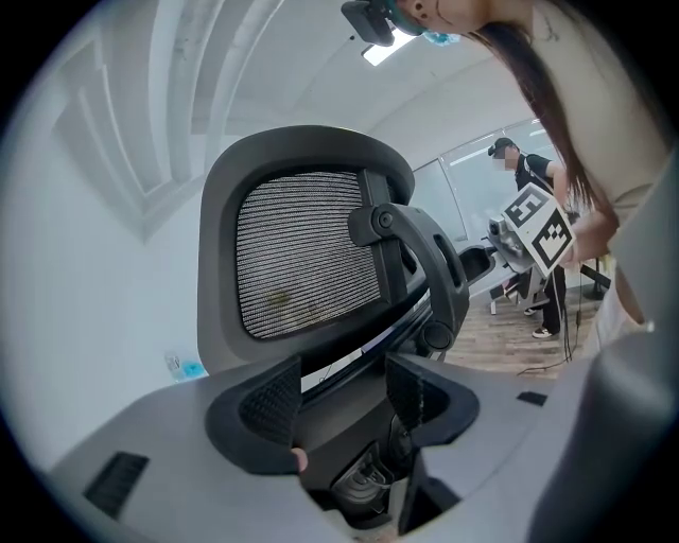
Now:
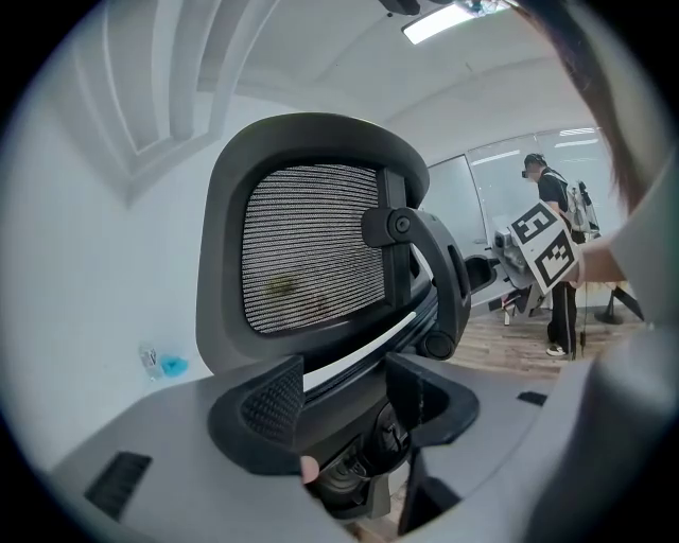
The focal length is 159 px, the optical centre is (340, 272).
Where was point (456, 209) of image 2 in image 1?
[436, 211]
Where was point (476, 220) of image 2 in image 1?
[456, 218]
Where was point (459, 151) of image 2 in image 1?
[433, 156]
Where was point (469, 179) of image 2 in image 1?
[445, 182]
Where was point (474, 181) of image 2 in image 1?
[450, 183]
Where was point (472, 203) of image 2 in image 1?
[450, 203]
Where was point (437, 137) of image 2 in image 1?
[410, 146]
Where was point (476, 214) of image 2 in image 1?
[455, 213]
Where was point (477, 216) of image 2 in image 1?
[456, 215]
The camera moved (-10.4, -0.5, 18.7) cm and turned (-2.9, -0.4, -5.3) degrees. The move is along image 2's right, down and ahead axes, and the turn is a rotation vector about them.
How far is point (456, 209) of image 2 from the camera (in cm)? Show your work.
In image 1: (436, 211)
Lens distortion: too large to triangulate
Estimated depth: about 194.9 cm
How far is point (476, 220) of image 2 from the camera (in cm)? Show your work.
In image 1: (456, 218)
Lens distortion: too large to triangulate
Estimated depth: about 178.2 cm
